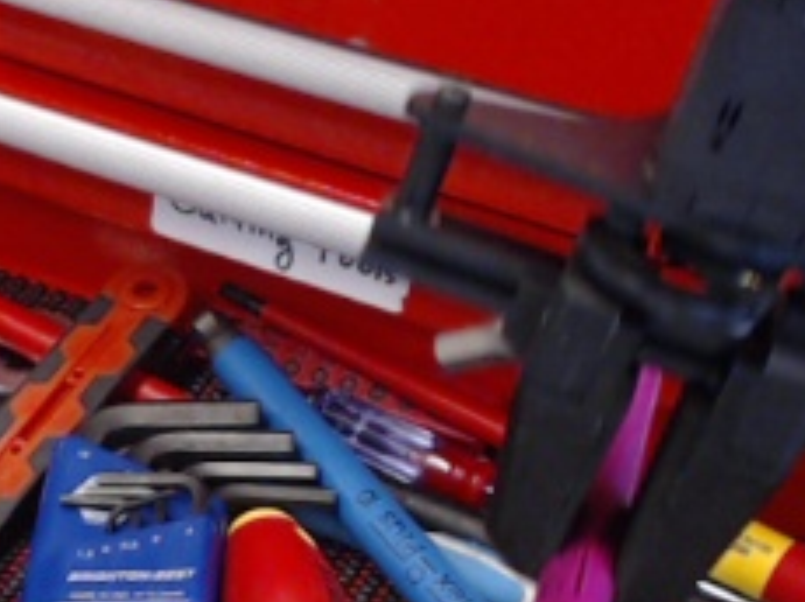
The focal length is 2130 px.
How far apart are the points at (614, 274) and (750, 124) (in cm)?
3.0
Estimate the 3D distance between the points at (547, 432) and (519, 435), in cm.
0.4
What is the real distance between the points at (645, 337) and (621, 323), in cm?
0.7
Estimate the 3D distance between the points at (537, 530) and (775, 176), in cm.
6.6
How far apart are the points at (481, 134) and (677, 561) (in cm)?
7.3
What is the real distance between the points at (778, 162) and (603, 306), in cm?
3.1
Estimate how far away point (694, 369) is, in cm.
32.2
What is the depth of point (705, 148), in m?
0.298
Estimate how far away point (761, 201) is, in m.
0.300
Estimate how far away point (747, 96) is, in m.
0.293
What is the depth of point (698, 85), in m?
0.296
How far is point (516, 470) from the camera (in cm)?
32.9
